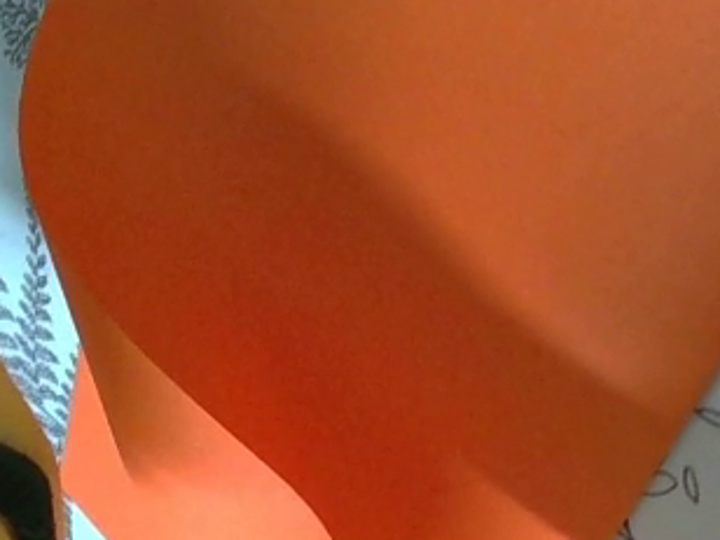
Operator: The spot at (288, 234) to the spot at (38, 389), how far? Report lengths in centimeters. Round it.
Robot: 9 cm
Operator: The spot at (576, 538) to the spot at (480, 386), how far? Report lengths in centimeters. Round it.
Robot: 2 cm
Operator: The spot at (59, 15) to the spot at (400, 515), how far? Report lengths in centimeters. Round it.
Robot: 9 cm
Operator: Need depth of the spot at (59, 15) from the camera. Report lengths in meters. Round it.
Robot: 0.14 m
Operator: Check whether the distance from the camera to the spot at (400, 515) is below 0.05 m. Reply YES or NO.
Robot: NO
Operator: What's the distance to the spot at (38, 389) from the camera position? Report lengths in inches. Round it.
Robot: 7 in
